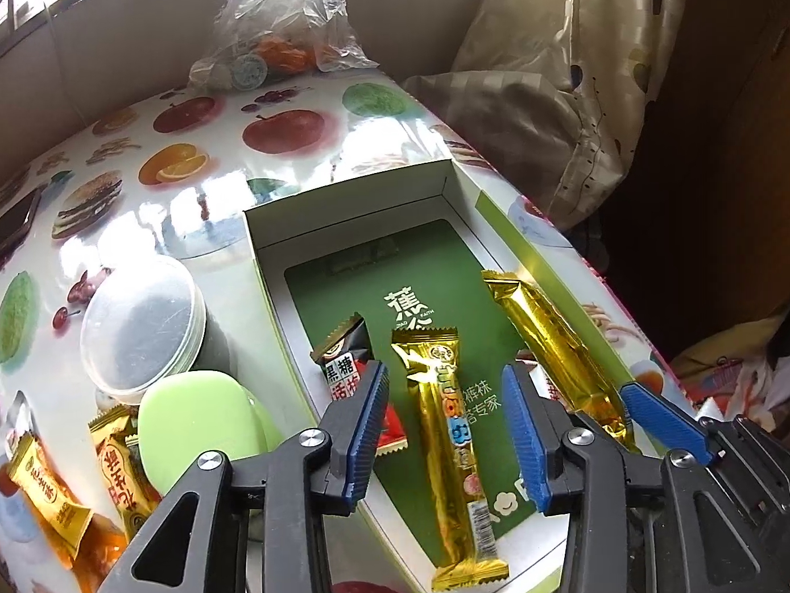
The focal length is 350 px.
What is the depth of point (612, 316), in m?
0.230
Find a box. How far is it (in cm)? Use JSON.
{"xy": [326, 245], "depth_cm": 21.5}
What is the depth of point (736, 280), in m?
0.599
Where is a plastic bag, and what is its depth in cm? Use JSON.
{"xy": [281, 24], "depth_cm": 28.0}
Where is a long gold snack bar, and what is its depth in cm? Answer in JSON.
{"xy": [559, 350], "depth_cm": 17.0}
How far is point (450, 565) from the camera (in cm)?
11.4
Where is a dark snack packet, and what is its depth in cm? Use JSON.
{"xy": [345, 353], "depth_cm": 14.9}
